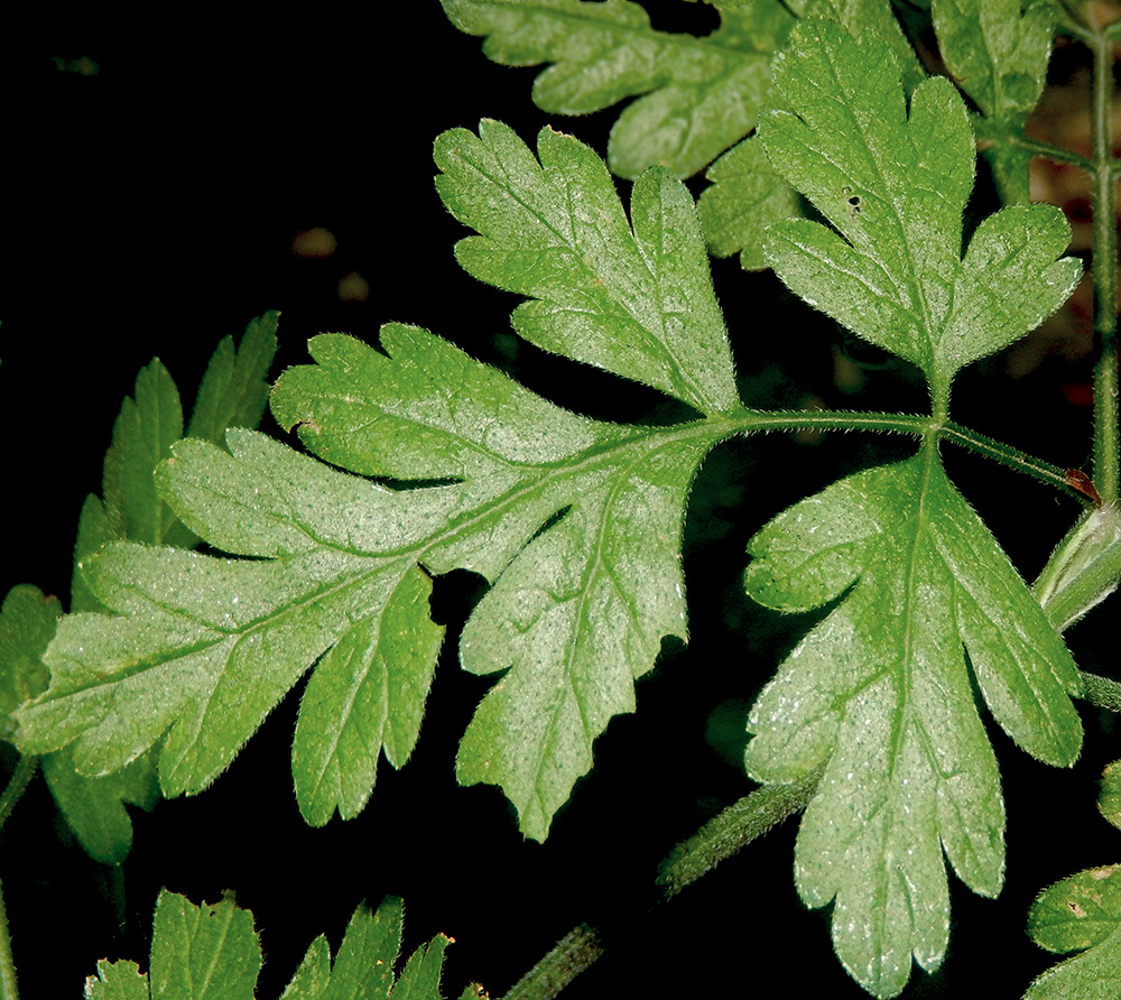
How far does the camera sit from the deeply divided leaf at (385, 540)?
around 4.2 inches
